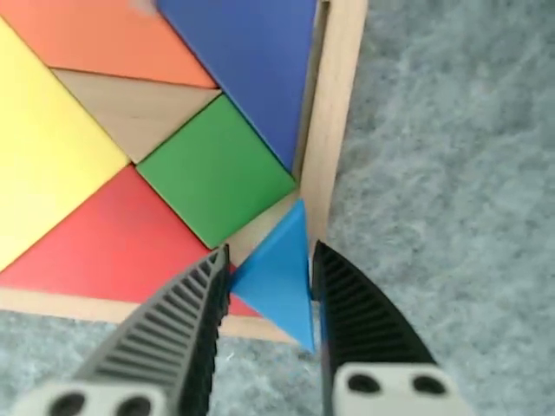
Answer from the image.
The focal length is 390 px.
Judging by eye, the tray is 4 inches from the camera.
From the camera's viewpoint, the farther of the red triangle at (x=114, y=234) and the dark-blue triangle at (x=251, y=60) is the red triangle.
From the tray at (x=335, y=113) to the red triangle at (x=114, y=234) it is 3 inches.
